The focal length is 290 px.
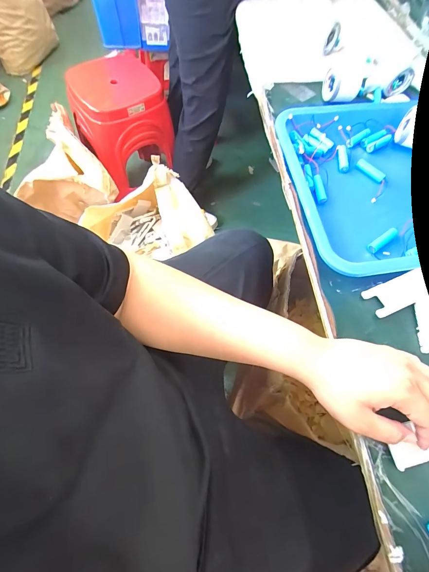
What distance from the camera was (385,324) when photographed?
0.370 metres

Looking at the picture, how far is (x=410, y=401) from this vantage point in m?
0.267

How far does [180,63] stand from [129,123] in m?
0.232

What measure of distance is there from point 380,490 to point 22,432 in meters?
0.330

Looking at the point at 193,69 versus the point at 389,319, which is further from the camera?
the point at 193,69

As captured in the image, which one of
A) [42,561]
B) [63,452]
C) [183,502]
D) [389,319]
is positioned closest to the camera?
[42,561]

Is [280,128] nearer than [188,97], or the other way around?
[280,128]

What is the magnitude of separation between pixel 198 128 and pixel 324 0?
0.440 meters

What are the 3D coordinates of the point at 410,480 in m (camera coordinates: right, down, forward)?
(0.205, 0.203, 0.301)

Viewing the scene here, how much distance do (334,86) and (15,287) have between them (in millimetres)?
611

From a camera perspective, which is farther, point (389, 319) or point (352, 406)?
point (389, 319)

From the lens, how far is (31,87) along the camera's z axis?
5.459ft

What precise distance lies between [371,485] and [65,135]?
1136 millimetres

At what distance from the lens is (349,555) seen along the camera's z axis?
17.48 inches

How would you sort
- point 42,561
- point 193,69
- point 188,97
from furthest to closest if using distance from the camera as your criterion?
point 188,97 → point 193,69 → point 42,561

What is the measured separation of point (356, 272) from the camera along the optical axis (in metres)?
0.364

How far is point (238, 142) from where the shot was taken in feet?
5.194

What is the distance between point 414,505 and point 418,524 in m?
0.015

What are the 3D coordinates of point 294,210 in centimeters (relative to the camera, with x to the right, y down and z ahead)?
(12.7, -12.0, 45.4)

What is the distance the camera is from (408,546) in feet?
0.901

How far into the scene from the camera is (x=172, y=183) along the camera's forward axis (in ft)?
2.351

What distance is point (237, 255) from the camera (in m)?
0.529

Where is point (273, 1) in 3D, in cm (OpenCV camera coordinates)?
(14.1, -68.5, 69.3)
